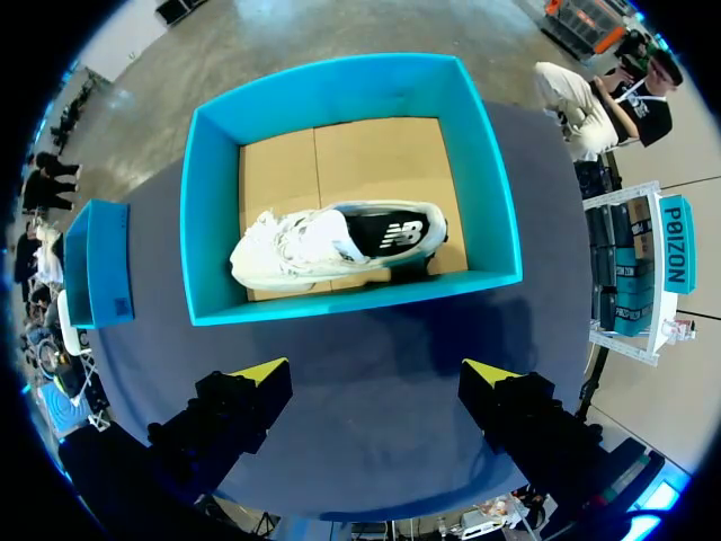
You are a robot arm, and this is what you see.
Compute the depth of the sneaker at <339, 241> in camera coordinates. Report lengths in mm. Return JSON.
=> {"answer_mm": 216}
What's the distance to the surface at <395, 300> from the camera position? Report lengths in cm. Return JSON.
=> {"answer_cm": 21.2}
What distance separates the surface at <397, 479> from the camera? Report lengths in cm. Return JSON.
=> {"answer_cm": 37.2}
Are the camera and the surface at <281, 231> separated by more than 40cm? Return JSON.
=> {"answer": false}
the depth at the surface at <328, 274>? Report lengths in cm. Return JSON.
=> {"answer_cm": 26.1}
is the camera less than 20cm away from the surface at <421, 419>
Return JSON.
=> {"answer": false}
